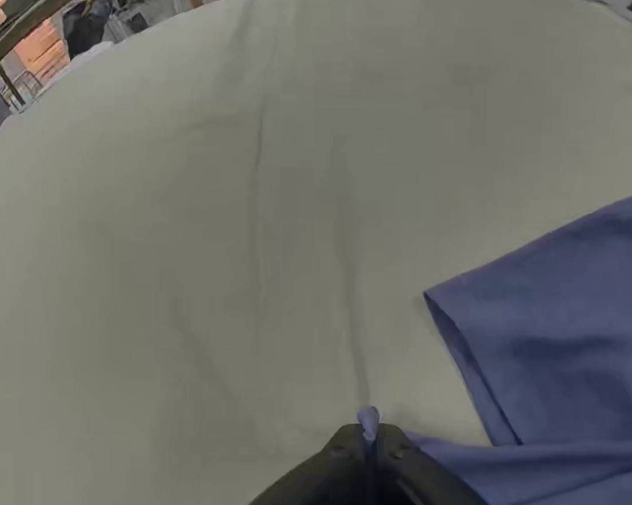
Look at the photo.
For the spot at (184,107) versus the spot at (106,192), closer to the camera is the spot at (106,192).
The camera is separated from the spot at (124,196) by 20.4cm.
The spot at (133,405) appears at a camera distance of 12.7cm.
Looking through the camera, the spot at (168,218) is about 18.1cm away.
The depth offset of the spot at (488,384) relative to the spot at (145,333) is -4.1cm.
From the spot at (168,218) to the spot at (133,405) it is 10.5cm.
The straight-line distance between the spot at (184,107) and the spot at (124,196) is 9.7cm.
